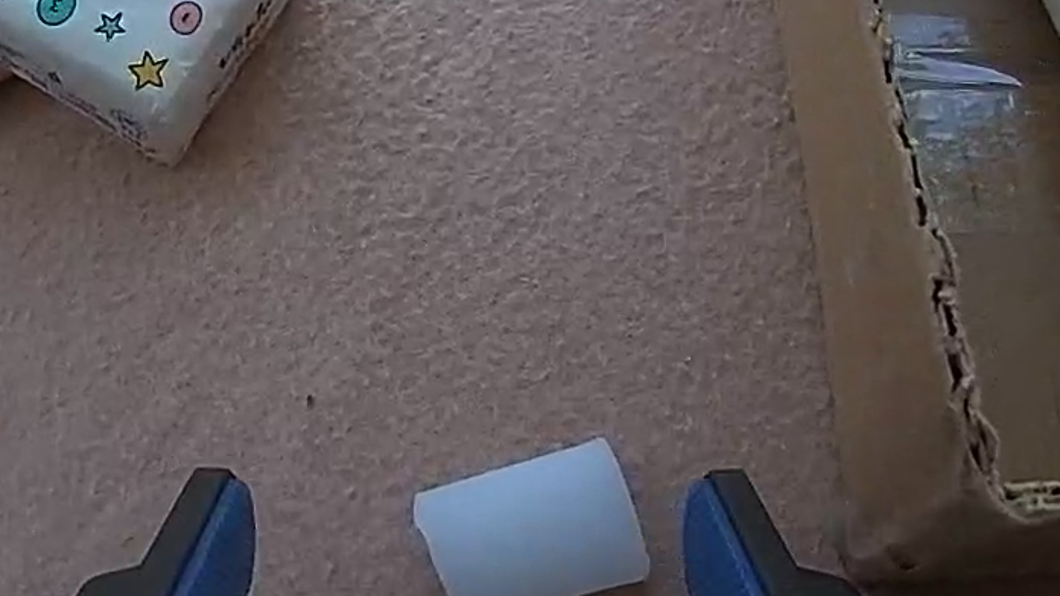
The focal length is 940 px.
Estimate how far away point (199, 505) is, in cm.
10.7
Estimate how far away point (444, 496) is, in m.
0.13
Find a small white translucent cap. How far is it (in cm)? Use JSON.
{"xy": [530, 531], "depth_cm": 12.6}
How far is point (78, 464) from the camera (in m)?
0.16
